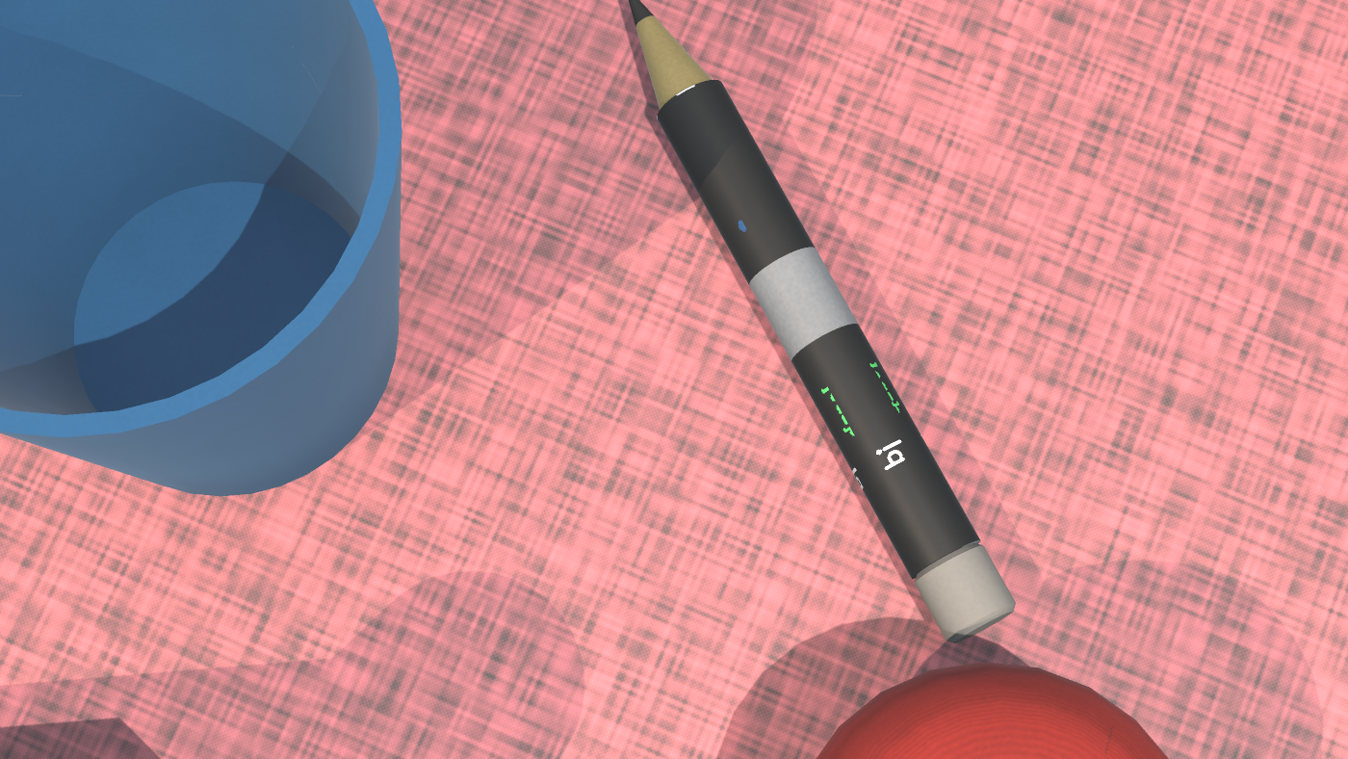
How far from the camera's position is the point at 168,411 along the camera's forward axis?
0.953 ft

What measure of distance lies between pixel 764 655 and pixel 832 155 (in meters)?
0.092

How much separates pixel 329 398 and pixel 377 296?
0.079ft

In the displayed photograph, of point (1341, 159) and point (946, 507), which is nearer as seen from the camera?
point (946, 507)

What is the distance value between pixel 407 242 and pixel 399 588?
63 millimetres

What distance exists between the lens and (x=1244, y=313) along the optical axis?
0.395m

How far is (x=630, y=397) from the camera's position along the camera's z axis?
392 mm

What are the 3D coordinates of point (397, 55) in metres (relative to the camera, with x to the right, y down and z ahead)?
(-0.051, -0.060, 0.409)

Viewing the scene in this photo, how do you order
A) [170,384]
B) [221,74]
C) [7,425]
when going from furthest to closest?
[170,384], [221,74], [7,425]

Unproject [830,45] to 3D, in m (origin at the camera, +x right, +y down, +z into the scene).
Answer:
(0.029, -0.061, 0.409)

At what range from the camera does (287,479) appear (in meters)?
0.384

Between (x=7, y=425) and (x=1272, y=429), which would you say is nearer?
(x=7, y=425)

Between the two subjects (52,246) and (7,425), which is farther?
(52,246)

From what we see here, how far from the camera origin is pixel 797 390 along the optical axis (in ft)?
1.286

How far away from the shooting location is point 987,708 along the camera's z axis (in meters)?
0.326

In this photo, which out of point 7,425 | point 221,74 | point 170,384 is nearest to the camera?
point 7,425

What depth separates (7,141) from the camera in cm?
35.5

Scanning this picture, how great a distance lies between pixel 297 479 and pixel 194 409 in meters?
0.099

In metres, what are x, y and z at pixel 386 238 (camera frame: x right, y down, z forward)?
(-0.040, -0.020, 0.310)

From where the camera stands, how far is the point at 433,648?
381mm

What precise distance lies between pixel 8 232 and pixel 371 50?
0.094 meters

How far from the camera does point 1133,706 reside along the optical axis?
37.7 cm

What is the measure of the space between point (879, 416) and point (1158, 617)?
0.196ft
